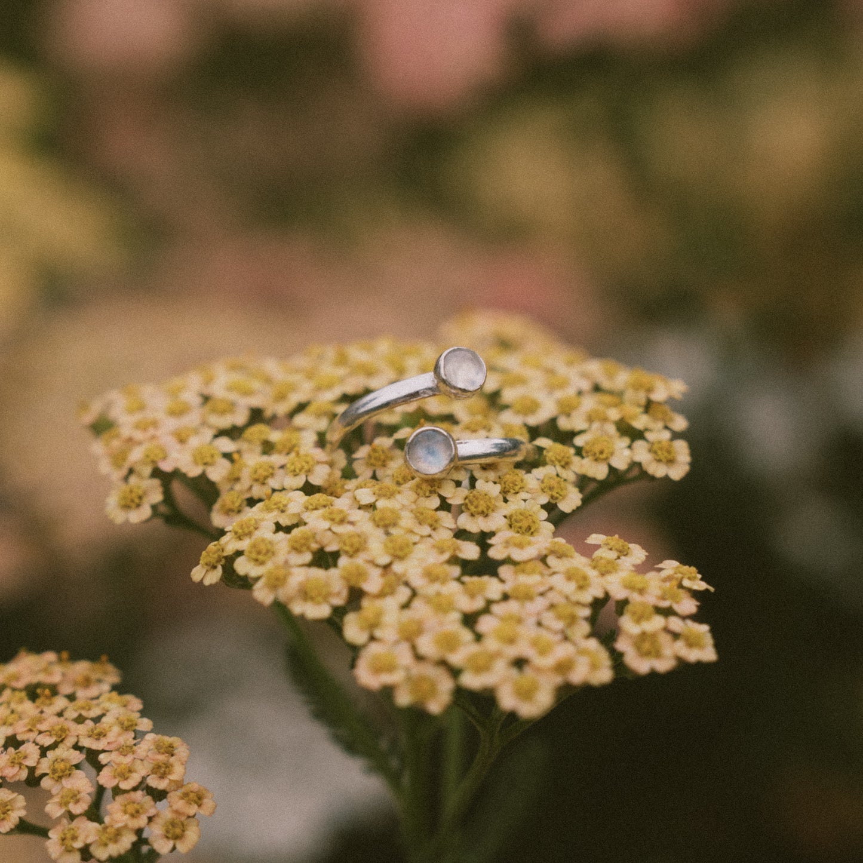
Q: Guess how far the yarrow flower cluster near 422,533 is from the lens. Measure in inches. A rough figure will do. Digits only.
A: 5
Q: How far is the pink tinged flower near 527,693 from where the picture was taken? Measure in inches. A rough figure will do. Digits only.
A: 4
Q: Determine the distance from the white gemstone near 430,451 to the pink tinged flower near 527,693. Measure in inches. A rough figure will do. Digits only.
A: 1
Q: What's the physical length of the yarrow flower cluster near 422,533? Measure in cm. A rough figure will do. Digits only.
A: 7
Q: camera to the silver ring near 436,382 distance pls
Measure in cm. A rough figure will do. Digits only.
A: 12
